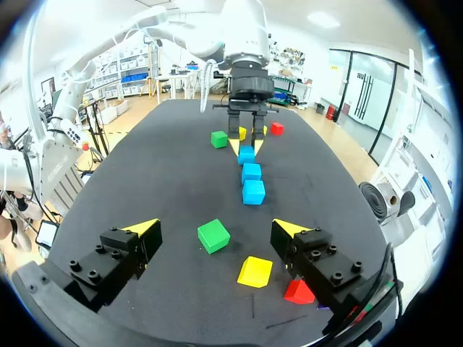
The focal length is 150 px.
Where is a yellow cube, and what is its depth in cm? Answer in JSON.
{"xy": [255, 275], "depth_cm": 13.1}
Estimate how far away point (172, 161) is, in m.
0.317
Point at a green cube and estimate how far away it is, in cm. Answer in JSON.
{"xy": [213, 234], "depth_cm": 17.0}
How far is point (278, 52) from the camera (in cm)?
329.7
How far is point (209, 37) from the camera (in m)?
0.230
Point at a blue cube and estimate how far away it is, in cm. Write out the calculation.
Location: (253, 188)
Opposite edges: (242, 192), (265, 192)
Apparent span = 265 - 242 = 23 px
Real span ≈ 3.5 cm
Depth = focal length × real span / apparent span = 150 × 3.5 / 23 = 22.8 cm
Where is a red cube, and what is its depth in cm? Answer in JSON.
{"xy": [277, 129], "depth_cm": 44.6}
